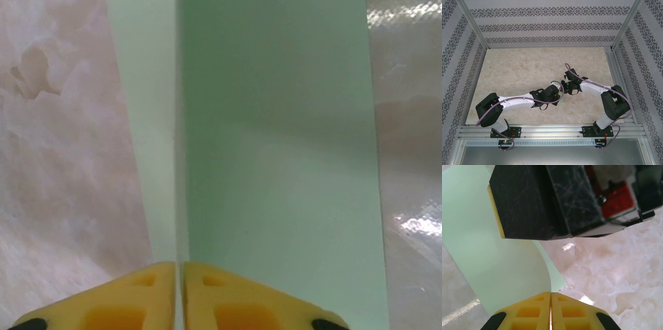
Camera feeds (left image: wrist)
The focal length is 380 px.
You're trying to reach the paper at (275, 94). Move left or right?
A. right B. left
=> A. right
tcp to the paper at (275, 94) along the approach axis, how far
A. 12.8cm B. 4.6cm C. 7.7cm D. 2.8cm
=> B. 4.6cm
